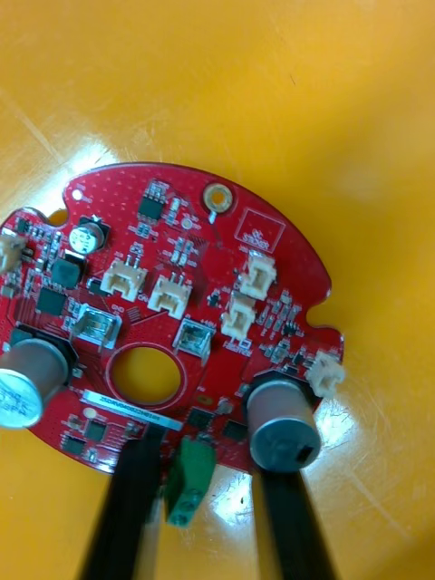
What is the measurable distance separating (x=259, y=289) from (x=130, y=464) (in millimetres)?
54

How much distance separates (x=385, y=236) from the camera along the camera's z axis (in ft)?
0.31

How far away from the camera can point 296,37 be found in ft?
0.28

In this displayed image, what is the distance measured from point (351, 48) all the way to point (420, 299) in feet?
0.22

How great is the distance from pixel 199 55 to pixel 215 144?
0.068 feet

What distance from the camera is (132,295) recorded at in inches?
3.22

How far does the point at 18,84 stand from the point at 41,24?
0.049 ft

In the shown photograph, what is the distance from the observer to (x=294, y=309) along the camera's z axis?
0.280 feet

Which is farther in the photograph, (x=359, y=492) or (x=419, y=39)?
(x=359, y=492)

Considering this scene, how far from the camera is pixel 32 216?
0.08m

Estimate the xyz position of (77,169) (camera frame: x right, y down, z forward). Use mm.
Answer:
(-33, -28, 89)

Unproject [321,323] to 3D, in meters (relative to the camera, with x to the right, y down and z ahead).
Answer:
(0.031, 0.011, 0.098)

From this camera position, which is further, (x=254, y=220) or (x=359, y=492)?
(x=359, y=492)

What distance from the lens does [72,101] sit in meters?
0.09

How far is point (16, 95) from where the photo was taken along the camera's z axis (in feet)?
0.28

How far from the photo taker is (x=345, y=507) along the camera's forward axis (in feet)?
0.36

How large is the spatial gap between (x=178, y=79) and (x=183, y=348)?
0.07 m

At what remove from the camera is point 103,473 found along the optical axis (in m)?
0.10

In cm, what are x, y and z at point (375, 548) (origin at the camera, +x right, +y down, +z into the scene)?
(5.4, 8.7, 11.4)

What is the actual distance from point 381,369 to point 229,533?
0.07 m
